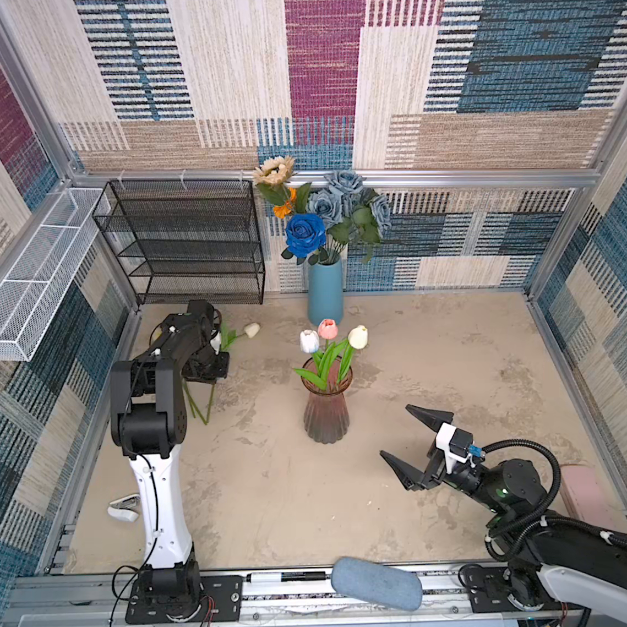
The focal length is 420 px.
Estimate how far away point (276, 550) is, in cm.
80.0
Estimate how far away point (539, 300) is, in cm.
127.9
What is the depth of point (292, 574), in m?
0.763
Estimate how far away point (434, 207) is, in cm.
107.8
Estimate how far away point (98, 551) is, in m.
0.798
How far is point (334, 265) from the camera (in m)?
1.009
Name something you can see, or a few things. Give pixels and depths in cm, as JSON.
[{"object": "dark blue rose", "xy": [306, 233], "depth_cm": 71.7}, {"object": "orange marigold flower", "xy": [281, 211], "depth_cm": 96.0}, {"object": "dark red glass vase", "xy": [326, 421], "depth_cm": 87.0}, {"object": "teal ceramic vase", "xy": [326, 289], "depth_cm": 106.8}, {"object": "cream sunflower", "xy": [273, 172], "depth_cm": 86.9}, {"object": "pink rectangular pad", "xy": [586, 499], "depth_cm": 83.7}]
